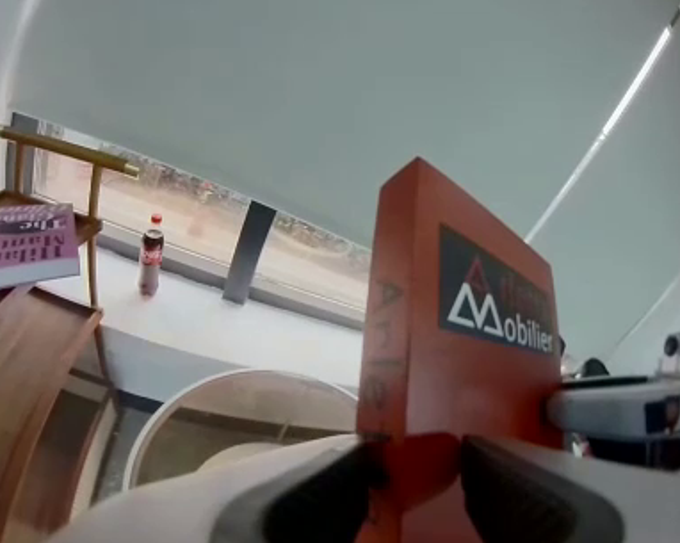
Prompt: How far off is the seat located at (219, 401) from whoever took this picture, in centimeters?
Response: ~56.5 centimeters

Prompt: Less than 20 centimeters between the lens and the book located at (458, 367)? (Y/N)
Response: Y

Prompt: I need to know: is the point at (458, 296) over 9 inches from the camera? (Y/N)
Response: N

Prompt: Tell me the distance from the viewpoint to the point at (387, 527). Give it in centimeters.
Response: ~7.2 centimeters

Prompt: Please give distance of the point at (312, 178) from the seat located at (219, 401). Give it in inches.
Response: ~22.8 inches

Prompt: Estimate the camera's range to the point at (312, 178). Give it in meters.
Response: ~0.710 meters

